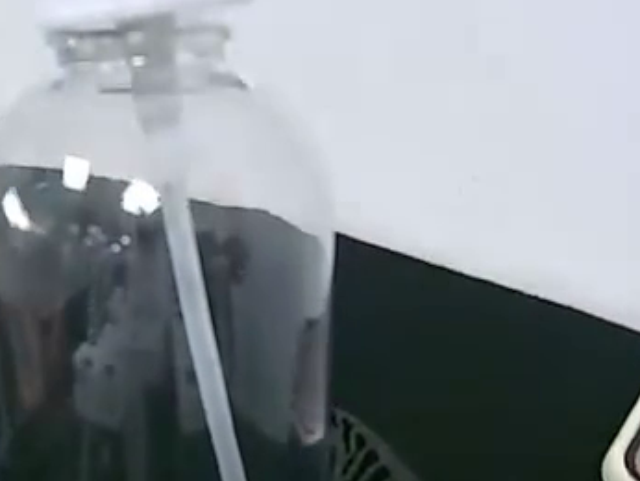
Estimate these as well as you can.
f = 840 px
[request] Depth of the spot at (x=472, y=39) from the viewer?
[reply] 33.1 cm
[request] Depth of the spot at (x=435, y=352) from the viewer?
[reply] 28.2 cm
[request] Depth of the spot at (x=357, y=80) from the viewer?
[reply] 35.2 cm
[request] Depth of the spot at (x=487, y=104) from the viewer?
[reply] 33.8 cm
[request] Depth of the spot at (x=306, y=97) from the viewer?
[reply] 36.4 cm
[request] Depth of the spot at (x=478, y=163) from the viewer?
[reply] 34.8 cm
